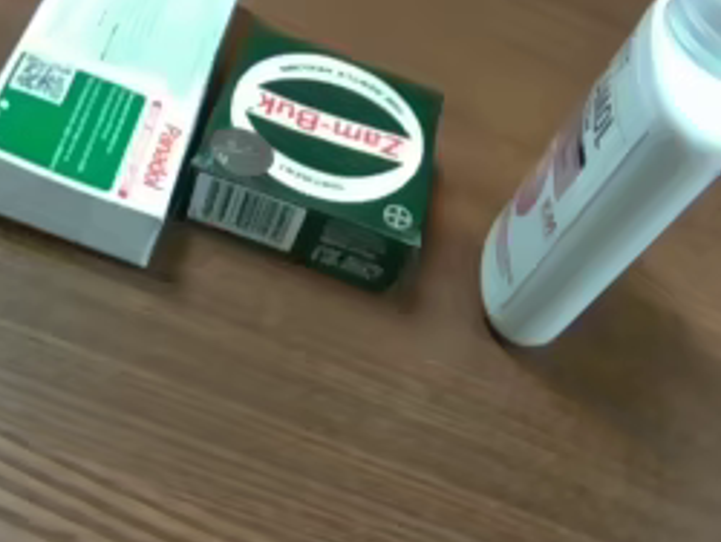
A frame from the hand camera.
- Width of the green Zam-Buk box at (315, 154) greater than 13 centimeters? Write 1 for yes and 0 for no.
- 0
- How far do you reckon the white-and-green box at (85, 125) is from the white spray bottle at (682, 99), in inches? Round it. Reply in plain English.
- The straight-line distance between the white-and-green box at (85, 125) and the white spray bottle at (682, 99) is 6 inches.
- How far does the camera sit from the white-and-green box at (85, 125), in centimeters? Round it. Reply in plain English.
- Measured from the camera, the white-and-green box at (85, 125) is 24 centimeters away.
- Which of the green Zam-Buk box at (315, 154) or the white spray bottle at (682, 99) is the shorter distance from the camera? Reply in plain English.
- Of the two, the green Zam-Buk box at (315, 154) and the white spray bottle at (682, 99), the one nearest the camera is the white spray bottle.
